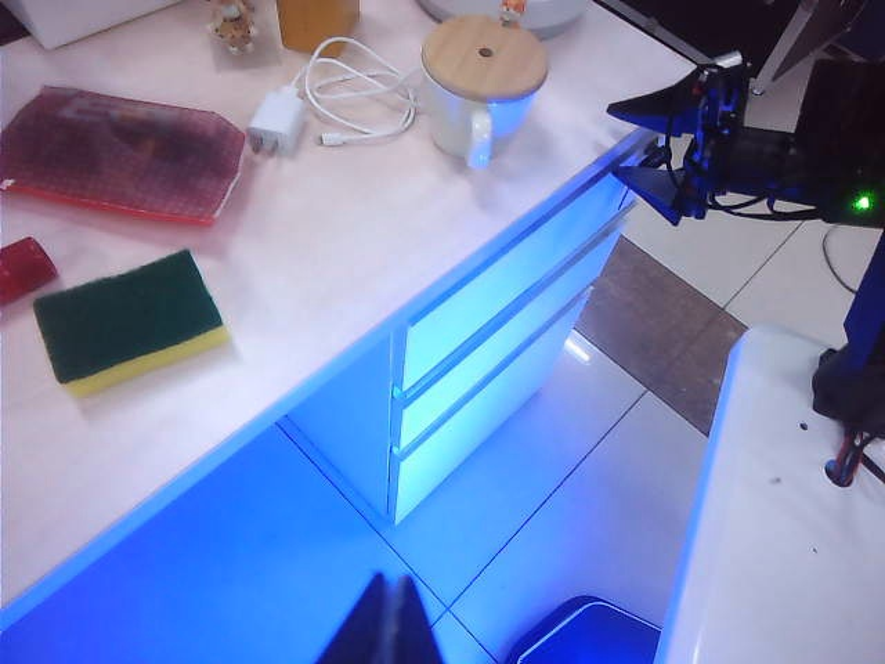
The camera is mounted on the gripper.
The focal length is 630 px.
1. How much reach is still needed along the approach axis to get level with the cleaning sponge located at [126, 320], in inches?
11.7
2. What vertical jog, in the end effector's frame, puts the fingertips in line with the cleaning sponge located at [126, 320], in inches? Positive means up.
-4.4
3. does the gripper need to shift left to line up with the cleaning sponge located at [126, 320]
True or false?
true
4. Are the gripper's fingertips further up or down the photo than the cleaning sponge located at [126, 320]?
down
